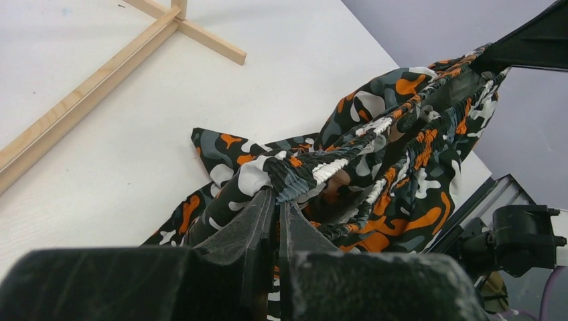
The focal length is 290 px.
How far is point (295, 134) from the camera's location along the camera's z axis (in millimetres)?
508

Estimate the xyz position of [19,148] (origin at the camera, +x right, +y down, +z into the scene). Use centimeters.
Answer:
(-28.2, -1.6, 30.2)

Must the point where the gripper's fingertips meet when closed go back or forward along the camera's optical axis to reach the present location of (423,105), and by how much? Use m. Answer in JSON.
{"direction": "forward", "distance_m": 0.108}

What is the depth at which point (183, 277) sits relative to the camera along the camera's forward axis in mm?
34

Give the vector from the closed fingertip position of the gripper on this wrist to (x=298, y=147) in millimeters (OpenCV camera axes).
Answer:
(21, -42, 310)

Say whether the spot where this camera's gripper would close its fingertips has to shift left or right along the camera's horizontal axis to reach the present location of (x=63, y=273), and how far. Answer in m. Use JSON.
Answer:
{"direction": "left", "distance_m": 0.021}

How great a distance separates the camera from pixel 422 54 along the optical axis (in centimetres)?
74.8

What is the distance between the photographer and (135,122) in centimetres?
41.0

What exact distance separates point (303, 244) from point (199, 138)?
1.121 feet

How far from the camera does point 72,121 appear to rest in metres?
0.363

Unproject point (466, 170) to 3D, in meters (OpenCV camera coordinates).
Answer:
(0.399, 0.014, 0.645)

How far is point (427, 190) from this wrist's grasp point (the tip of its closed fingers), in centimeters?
17.6

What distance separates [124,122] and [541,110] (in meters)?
0.794

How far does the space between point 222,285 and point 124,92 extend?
45.9 cm

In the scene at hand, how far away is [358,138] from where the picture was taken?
183 mm

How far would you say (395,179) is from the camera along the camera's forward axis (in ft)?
0.718

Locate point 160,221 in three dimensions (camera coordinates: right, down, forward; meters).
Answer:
(-0.158, 0.072, 0.359)

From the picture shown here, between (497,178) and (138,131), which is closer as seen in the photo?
(138,131)

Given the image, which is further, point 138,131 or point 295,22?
point 295,22

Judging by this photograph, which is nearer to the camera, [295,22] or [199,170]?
[199,170]

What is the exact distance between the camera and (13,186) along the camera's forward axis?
1.049ft

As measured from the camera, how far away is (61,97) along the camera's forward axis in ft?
1.269

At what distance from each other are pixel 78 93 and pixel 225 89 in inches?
8.46

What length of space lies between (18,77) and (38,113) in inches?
2.50

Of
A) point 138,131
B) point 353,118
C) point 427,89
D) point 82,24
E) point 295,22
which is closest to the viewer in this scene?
point 427,89

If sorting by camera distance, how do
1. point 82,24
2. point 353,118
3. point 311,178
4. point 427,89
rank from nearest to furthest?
point 311,178 < point 427,89 < point 353,118 < point 82,24

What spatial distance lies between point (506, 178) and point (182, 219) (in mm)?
733
